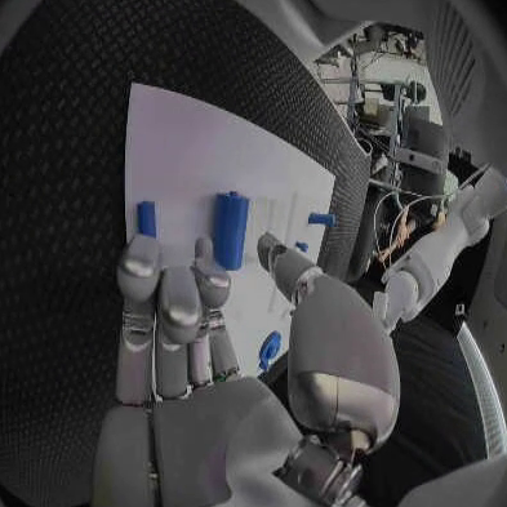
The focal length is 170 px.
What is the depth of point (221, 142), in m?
0.15
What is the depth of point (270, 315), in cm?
32.5
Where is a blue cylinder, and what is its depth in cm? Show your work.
Pixel: (230, 208)
Opposite edges: (214, 228), (246, 231)
Size in pixels = √((246 − 214)² + (231 − 228)²) = 32 px
True size ≈ 3.2 cm
Distance = focal length × true size / size in pixels = 170 × 3.2 / 32 = 17.0 cm
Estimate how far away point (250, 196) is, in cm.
20.1
